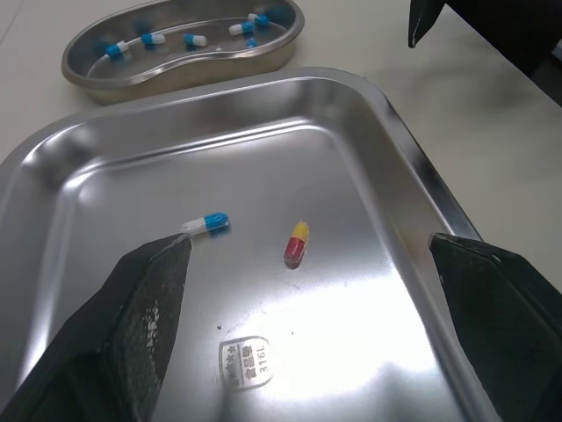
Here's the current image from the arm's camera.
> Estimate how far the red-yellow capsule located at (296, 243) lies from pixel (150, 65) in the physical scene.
That's roughly 19.8 cm.
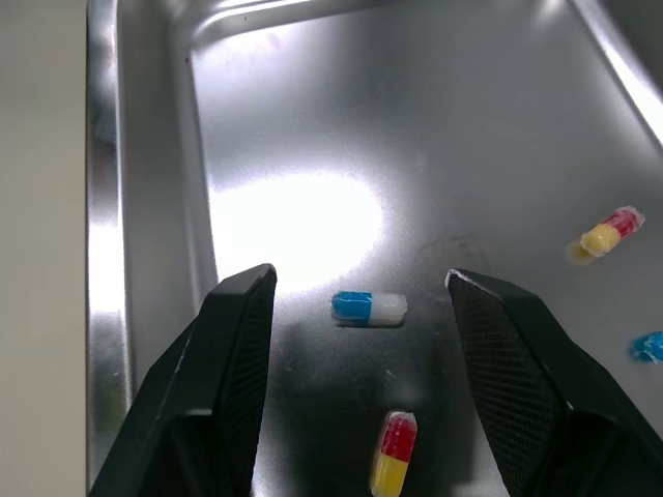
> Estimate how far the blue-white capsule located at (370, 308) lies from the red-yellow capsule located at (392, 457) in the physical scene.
That's roughly 4.0 cm.
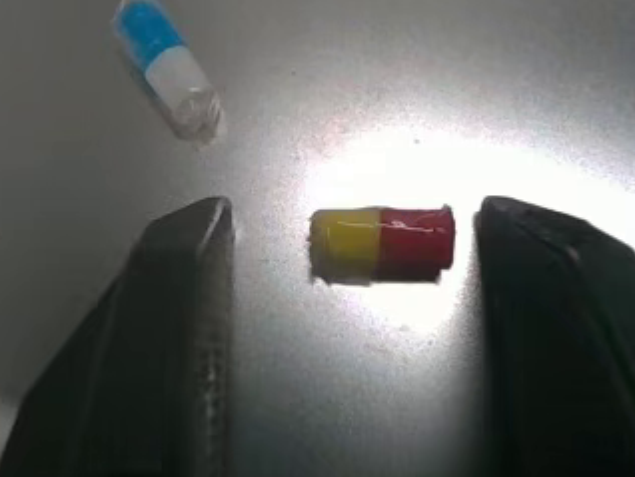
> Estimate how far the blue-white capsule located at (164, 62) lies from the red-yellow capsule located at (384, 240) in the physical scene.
That's roughly 3.9 cm.
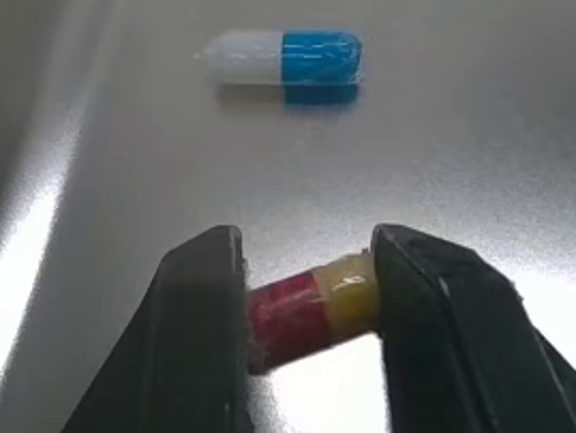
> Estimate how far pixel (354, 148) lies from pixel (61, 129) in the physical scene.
That's roughly 4.2 cm.
